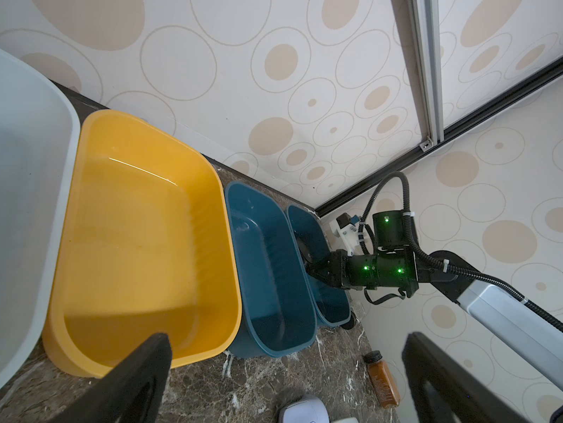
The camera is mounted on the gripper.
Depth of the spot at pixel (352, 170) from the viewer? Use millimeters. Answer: Roughly 758 mm
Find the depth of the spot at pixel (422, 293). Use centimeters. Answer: Roughly 69.3 cm
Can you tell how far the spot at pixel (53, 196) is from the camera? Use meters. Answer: Roughly 0.176 m
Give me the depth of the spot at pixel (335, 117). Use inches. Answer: Roughly 21.2 in
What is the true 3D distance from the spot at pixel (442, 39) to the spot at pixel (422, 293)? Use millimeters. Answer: Roughly 600 mm
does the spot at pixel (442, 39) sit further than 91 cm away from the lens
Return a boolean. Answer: False
